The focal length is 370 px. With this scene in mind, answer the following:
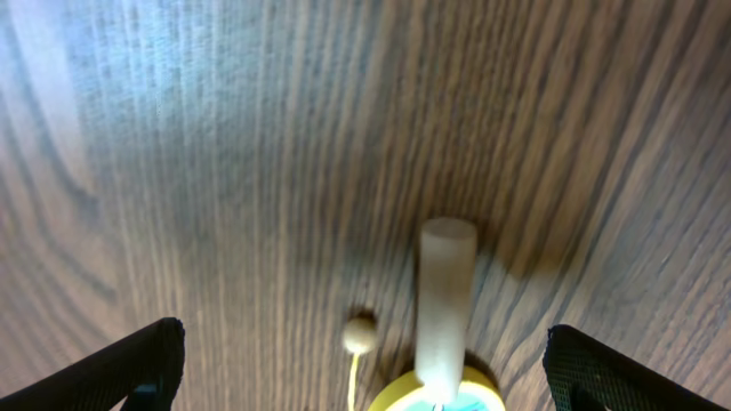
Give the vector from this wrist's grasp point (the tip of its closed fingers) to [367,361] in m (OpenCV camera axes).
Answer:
(0.001, 0.023, 0.041)

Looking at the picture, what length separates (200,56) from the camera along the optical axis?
9.8cm

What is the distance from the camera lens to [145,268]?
130mm

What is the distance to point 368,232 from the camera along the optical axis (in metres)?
0.114

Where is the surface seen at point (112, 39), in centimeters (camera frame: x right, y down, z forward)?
(-6.8, -4.5, 9.9)

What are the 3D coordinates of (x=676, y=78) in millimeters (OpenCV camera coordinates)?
(74, -31, 88)

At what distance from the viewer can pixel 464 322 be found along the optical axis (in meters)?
0.109

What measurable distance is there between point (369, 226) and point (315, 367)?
0.065 meters

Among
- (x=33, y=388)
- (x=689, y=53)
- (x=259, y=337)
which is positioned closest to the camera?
(x=33, y=388)

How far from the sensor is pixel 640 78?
0.291 feet

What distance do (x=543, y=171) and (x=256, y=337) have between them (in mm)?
113

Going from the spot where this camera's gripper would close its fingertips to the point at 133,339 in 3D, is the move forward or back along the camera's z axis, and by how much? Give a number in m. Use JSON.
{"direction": "back", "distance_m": 0.017}

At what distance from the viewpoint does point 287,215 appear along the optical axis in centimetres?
11.5

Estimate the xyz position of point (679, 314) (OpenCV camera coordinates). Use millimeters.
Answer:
(98, 34, 115)

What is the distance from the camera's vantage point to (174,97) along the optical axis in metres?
0.103

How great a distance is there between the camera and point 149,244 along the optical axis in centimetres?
12.6

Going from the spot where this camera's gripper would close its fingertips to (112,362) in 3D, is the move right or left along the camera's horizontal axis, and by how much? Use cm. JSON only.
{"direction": "left", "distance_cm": 4.7}

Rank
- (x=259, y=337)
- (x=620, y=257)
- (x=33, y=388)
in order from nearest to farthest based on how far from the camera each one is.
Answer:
(x=33, y=388) < (x=620, y=257) < (x=259, y=337)

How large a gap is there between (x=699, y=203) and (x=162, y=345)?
142mm

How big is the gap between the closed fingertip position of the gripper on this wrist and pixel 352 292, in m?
0.030

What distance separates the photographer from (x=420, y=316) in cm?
11.0

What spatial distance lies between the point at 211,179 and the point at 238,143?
0.015 m

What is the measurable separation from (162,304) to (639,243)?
159 millimetres

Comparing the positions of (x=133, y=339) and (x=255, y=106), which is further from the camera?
(x=255, y=106)

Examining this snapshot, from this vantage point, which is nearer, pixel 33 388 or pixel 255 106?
pixel 33 388

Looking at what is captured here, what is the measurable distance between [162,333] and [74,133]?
2.81 inches
